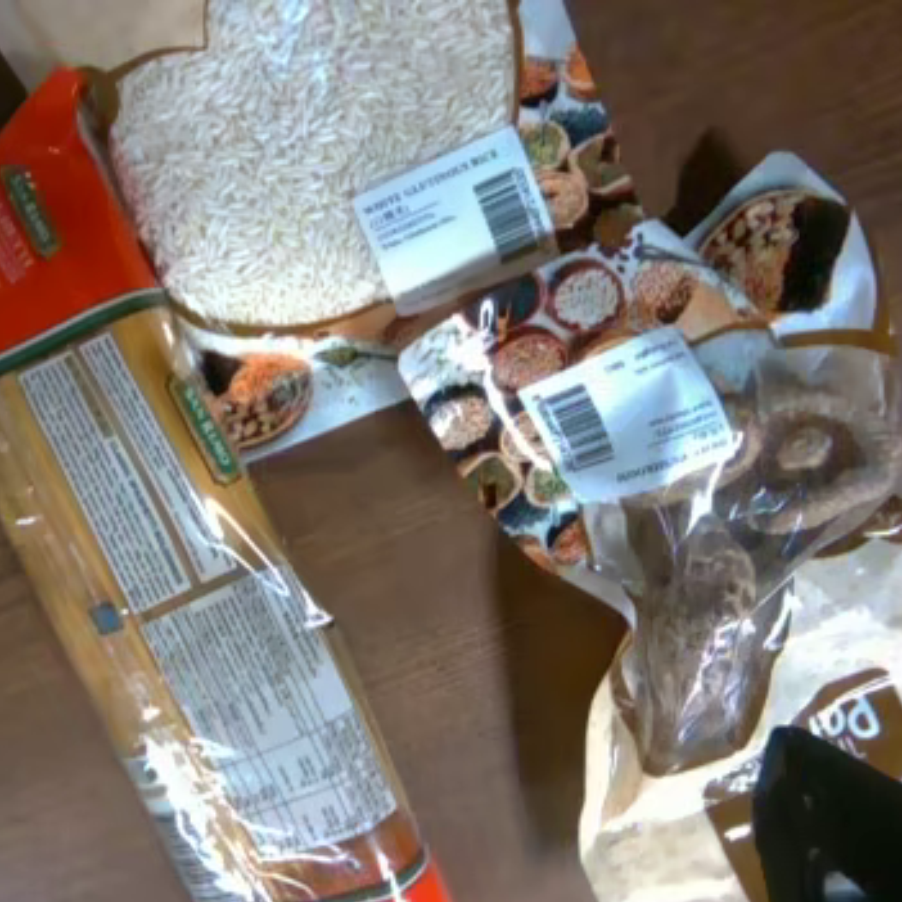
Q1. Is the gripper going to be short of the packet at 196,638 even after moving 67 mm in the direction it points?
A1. yep

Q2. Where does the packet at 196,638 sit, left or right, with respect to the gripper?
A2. left

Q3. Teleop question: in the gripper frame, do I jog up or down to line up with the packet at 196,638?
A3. down

